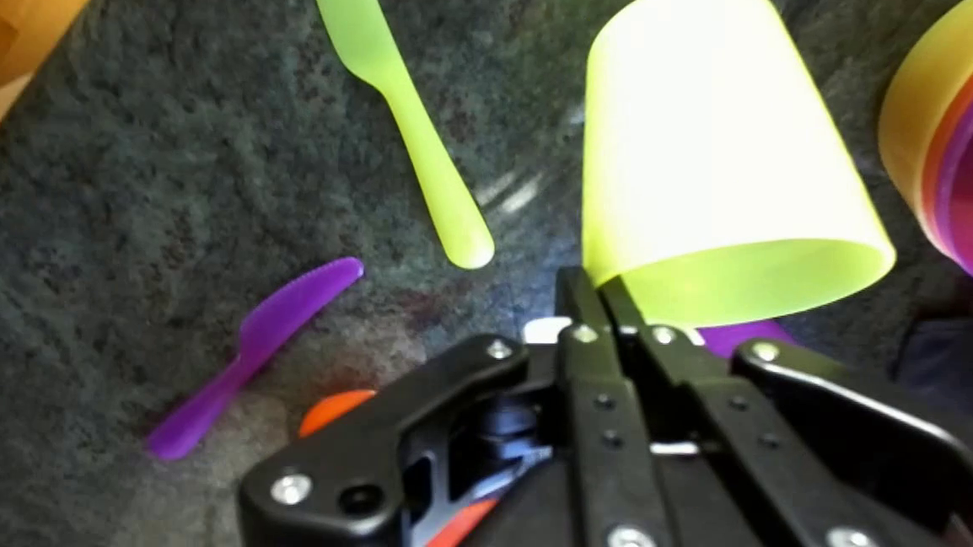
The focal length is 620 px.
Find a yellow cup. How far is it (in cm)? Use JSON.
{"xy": [721, 135], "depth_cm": 14.3}
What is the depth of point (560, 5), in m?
0.233
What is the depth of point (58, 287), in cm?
28.9
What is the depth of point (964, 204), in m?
0.267
